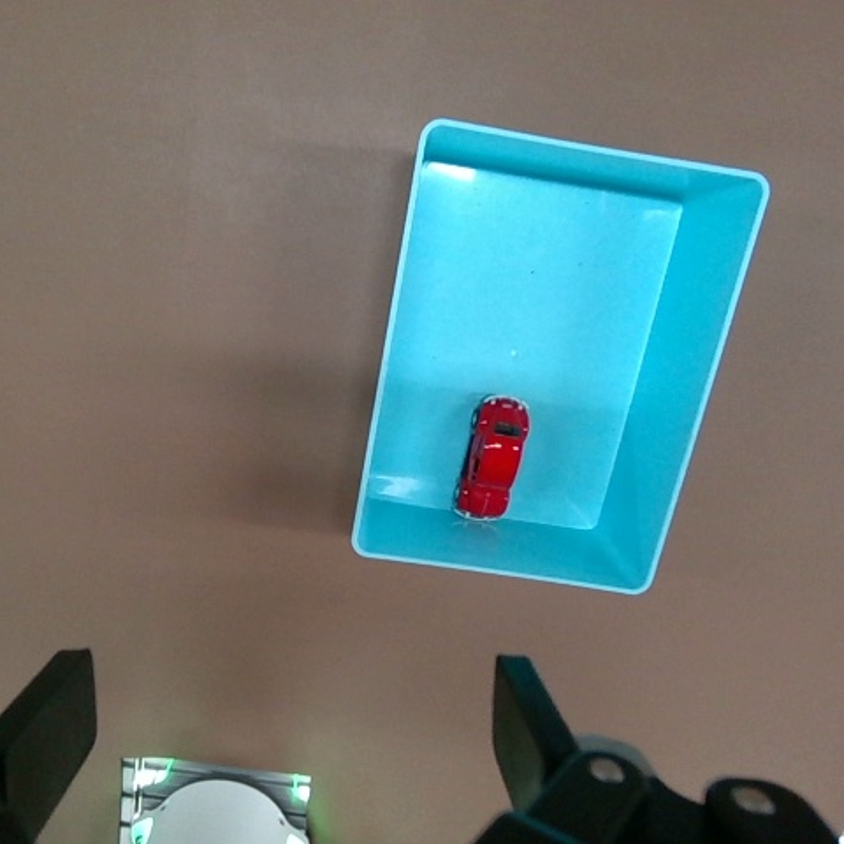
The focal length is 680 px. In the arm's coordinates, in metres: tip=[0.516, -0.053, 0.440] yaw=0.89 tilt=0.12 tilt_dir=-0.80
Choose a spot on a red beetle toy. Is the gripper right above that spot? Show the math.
Red beetle toy: pixel (493, 458)
Going straight down, the gripper lands at: (335, 373)
Offset right in the image: about 0.132 m
Offset up in the image: about -0.067 m
Image right, in the arm's axes = (cos(yaw), sin(yaw)) = (cos(0.89), sin(0.89)) = (0.629, 0.777)
Image up, in the arm's axes = (-sin(yaw), cos(yaw)) = (-0.777, 0.629)
Move = offset right * image right + offset up * image up = 0.132 * (0.629, 0.777) + (-0.067) * (-0.777, 0.629) = (0.135, 0.060) m
Goal = tip + move = (0.516, -0.053) + (0.135, 0.060) = (0.651, 0.007) m
Distance to move = sqrt(0.135^2 + 0.060^2) = 0.148 m
Lined up (within 0.02 m)? 0.148 >= 0.02, so no
